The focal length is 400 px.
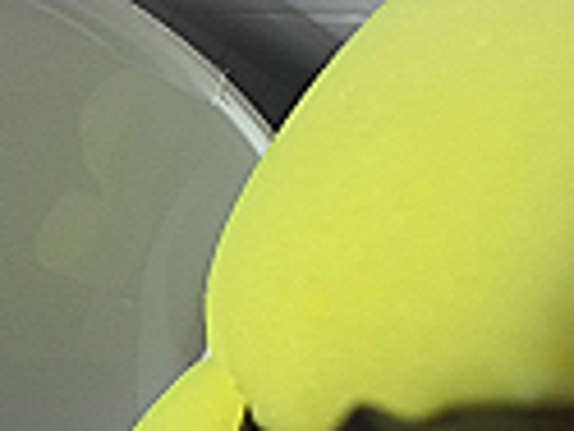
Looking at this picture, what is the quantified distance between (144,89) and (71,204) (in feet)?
0.314

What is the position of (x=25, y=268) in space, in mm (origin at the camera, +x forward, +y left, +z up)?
(257, 181, -37)

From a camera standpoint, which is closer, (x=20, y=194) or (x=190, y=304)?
(x=20, y=194)

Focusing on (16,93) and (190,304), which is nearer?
(16,93)

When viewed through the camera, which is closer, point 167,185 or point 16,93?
point 16,93

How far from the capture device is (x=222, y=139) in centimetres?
30.5

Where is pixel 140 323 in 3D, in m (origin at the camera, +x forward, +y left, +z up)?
(0.302, 0.115, -0.085)

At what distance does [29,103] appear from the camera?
239 mm

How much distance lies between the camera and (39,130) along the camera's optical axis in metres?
0.246

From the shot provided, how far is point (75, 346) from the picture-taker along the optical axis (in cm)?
28.2

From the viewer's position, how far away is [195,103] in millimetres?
289

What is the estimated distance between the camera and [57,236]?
26.3 centimetres

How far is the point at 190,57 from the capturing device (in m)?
0.272

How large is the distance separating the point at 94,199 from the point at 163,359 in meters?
0.141

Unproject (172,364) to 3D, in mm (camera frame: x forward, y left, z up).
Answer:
(319, 94, -123)

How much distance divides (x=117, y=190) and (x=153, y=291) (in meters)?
0.084

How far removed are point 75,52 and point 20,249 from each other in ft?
0.451

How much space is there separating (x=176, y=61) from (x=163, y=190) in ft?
0.303

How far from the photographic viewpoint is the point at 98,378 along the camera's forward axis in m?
0.294

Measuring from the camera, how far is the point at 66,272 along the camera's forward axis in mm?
270

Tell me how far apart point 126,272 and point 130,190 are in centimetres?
6.3
